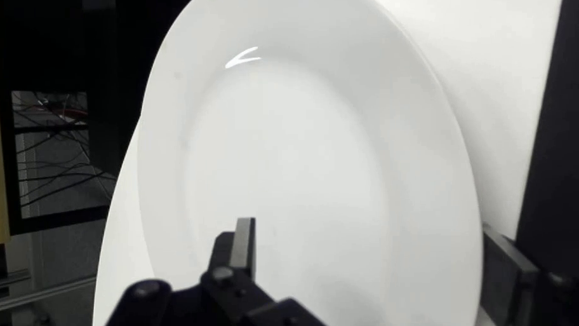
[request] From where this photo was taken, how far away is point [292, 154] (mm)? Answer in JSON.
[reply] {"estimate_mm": 221}
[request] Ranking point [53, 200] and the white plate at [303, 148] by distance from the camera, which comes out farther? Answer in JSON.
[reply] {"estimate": "point [53, 200]"}
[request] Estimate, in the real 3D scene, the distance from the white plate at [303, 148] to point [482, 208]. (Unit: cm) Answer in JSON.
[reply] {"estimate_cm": 8.6}
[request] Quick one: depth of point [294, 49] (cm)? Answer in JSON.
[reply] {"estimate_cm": 20.6}
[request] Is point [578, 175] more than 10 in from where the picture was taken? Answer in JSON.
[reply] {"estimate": false}
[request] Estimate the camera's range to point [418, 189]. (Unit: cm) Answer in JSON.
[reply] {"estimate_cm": 16.2}
